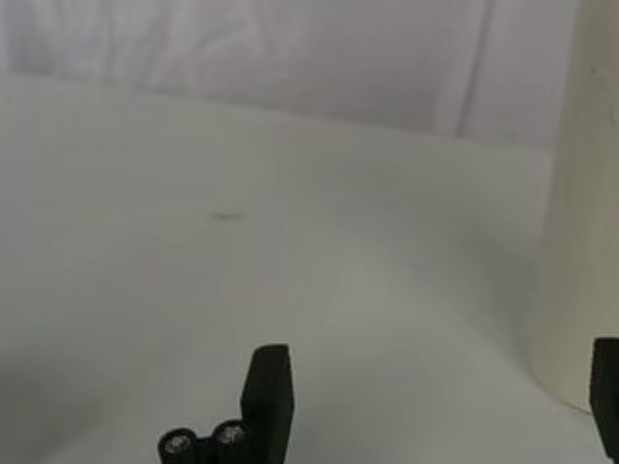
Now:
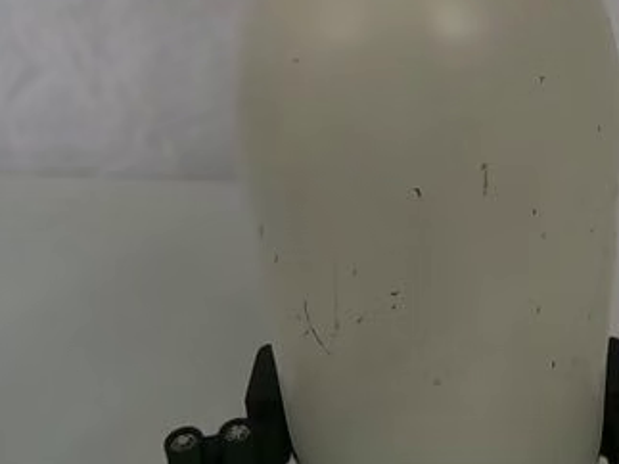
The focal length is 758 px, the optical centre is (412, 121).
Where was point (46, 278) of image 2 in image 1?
[263, 168]
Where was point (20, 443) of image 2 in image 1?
[284, 253]
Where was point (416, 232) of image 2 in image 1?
out of view
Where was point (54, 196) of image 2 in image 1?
[247, 120]
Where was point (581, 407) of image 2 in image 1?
out of view
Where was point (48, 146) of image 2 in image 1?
[220, 89]
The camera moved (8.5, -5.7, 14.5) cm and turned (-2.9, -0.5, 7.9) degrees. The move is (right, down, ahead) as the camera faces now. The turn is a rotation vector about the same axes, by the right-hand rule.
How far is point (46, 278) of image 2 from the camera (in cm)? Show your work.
Same point in image 1: (263, 168)
Lens distortion: small
With the camera's turn undone = (263, 168) rotated by (2.9, 0.5, -7.9) degrees = (275, 149)
Disparity in x = 275 − 46 = 229 px
Pixels from centre = 275 − 412 = -137 px
Depth = (focal length × move right − pixels from centre × move ahead) / disparity = (758 × 8.5 − (-137) × 14.5) / 229 = (6443 − (-1986.5)) / 229 = 8429.5 / 229 = 36.8 cm
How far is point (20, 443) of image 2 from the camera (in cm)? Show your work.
Same point in image 1: (284, 253)
Lens distortion: small
With the camera's turn undone = (284, 253) rotated by (2.9, 0.5, -7.9) degrees = (308, 229)
Disparity in x = 308 − 20 = 288 px
Pixels from centre = 308 − 412 = -104 px
Depth = (focal length × move right − pixels from centre × move ahead) / disparity = (758 × 8.5 − (-104) × 14.5) / 288 = (6443 − (-1508)) / 288 = 7951 / 288 = 27.6 cm
